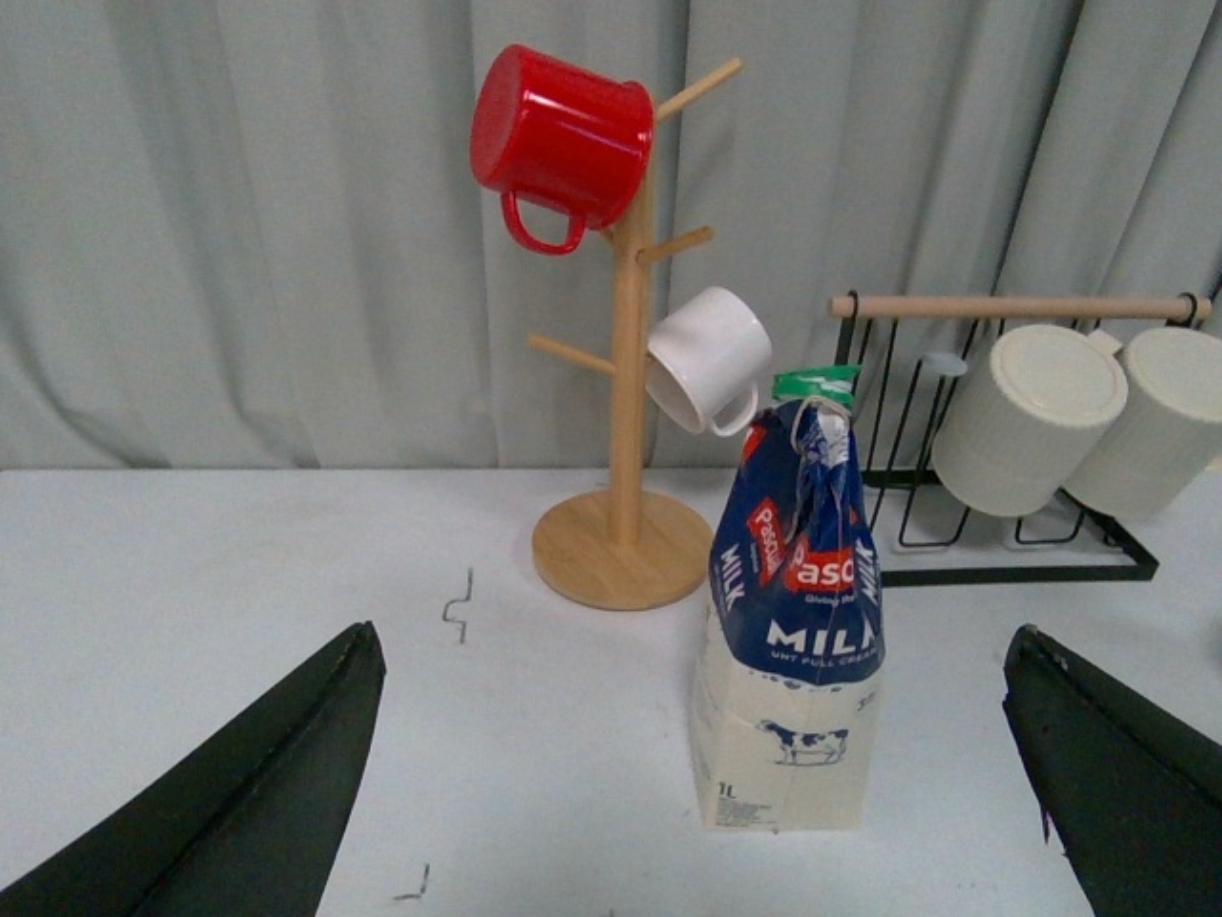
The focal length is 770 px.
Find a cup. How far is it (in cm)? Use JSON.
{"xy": [711, 348], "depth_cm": 44.9}
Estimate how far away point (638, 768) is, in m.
0.379
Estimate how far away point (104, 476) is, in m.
0.598
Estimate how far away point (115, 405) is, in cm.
56.9
